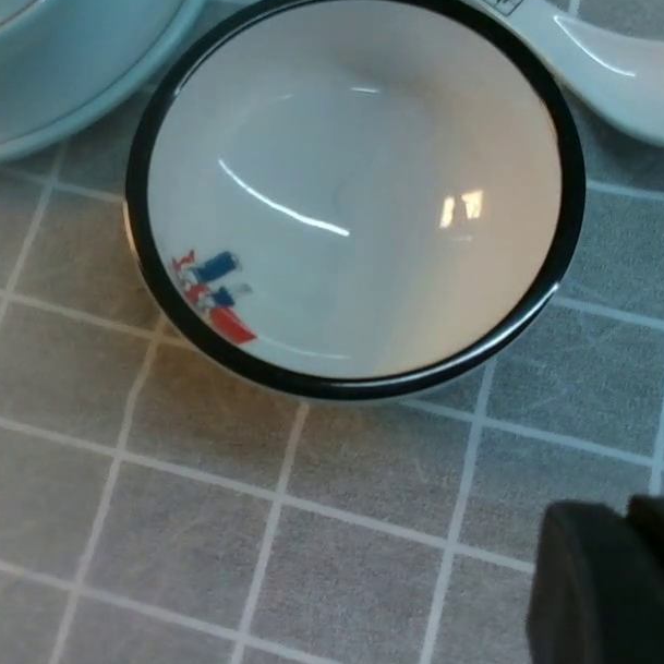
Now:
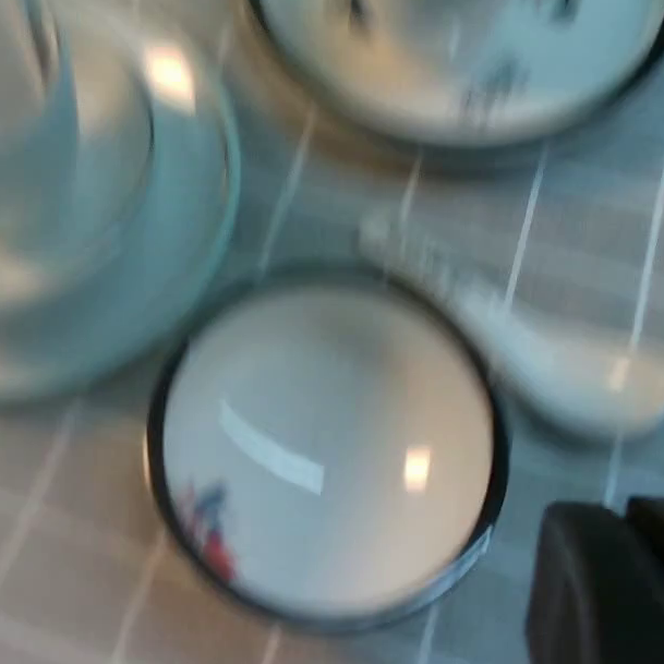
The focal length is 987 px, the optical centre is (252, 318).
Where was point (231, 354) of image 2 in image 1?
[229, 91]
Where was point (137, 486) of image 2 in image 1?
[127, 254]
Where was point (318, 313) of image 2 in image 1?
[335, 31]
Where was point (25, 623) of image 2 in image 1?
[14, 423]
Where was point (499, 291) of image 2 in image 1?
[559, 2]
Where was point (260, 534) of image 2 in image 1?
[276, 305]
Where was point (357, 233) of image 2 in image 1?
out of view
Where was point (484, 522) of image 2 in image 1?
[552, 267]
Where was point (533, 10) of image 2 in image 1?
out of view
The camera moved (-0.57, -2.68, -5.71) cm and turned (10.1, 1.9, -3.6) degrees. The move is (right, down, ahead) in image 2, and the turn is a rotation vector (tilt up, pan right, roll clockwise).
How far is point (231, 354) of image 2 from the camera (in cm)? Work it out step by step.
In image 1: (229, 91)
Lens distortion: small
Corrected for the turn = (229, 91) rotated by (-10.1, -1.9, 3.6) degrees = (206, 267)
Shift in y = 267 − 354 = -87 px
Pixels from centre = 267 − 318 = -51 px
Depth = (focal length × move down − pixels from centre × move ahead) ÷ shift = (987 × (-2.68) − (-51) × (-5.71)) ÷ (-87) = (-2645.16 − 291.21) ÷ (-87) = -2936.37 ÷ (-87) = 33.8 cm
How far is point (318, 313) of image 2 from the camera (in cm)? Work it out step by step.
In image 1: (335, 31)
Lens distortion: small
Corrected for the turn = (335, 31) rotated by (-10.1, -1.9, 3.6) degrees = (312, 217)
Shift in y = 217 − 313 = -96 px
Pixels from centre = 217 − 318 = -101 px
Depth = (focal length × move down − pixels from centre × move ahead) ÷ shift = (987 × (-2.68) − (-101) × (-5.71)) ÷ (-96) = (-2645.16 − 576.71) ÷ (-96) = -3221.87 ÷ (-96) = 33.6 cm
